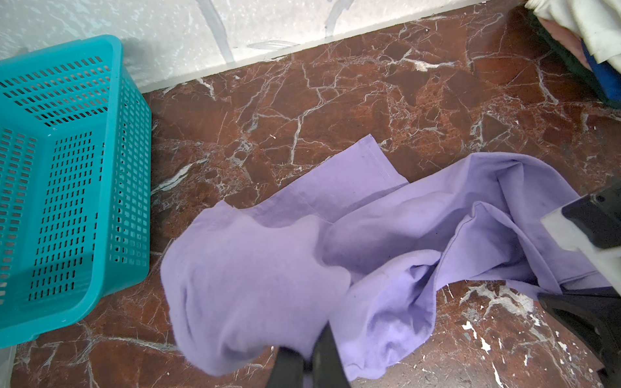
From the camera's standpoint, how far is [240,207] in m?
0.326

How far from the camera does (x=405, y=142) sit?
338mm

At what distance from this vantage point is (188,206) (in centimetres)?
33.3

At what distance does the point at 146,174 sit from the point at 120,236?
114 millimetres

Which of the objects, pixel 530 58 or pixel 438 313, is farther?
pixel 530 58

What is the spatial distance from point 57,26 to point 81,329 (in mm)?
416

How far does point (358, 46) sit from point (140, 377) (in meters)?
0.569

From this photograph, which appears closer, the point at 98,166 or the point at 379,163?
the point at 379,163

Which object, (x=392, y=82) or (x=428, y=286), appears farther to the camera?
(x=392, y=82)

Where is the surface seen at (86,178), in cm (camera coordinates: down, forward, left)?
(-2.4, 35.8, 37.1)

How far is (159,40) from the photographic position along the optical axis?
0.377 metres

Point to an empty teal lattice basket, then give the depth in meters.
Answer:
(132, 168), 0.298 meters

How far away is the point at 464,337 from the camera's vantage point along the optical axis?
25.6cm

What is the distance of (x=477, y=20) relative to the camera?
1.308 feet

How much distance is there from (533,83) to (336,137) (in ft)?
1.062

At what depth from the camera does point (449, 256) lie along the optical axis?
0.253m

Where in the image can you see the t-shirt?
[254,269]

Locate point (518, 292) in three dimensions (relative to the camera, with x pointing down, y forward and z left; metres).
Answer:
(0.111, 0.266, -0.251)

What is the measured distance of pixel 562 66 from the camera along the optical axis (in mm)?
356
